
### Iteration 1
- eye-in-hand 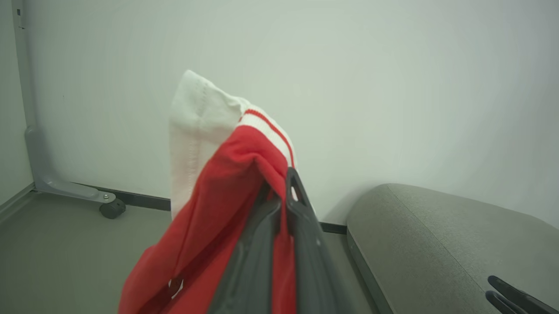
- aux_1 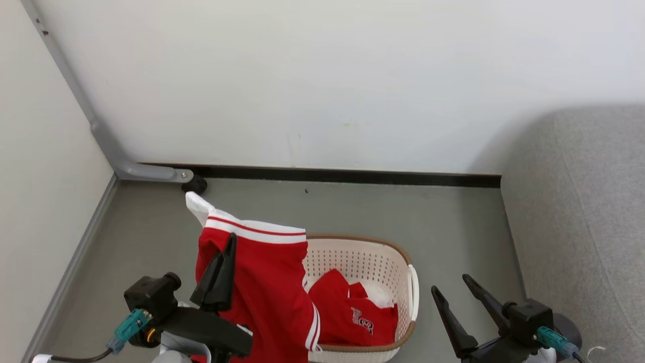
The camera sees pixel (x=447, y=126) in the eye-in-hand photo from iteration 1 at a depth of 0.700 m.

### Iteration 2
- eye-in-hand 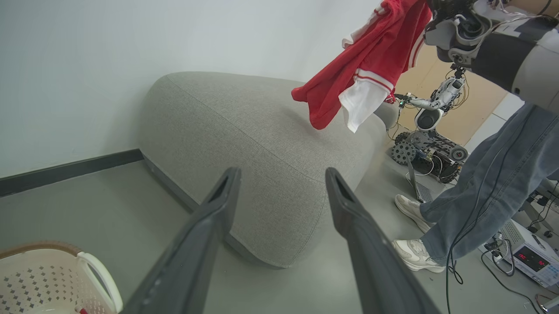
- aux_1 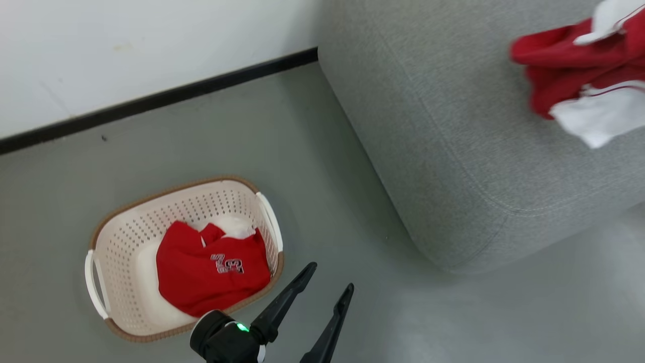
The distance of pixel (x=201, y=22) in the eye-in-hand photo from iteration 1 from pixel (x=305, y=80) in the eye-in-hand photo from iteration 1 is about 0.285 m.

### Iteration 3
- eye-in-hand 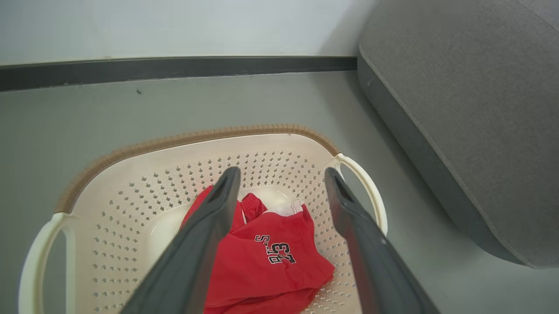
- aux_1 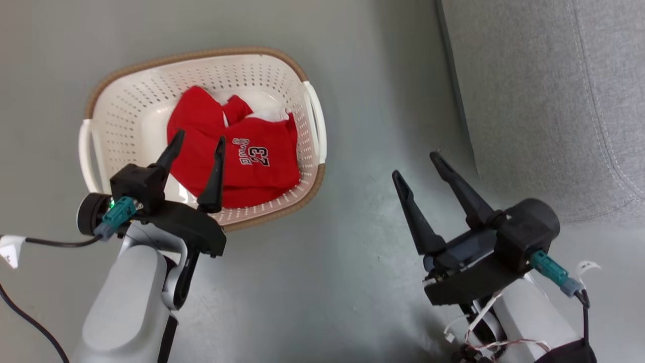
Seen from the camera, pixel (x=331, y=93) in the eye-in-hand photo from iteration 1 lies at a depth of 0.595 m.
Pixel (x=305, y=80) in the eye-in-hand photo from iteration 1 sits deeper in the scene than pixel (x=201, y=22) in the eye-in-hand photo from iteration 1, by 0.097 m.
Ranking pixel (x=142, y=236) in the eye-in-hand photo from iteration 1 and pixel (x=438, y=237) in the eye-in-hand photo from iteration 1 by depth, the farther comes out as pixel (x=142, y=236) in the eye-in-hand photo from iteration 1.
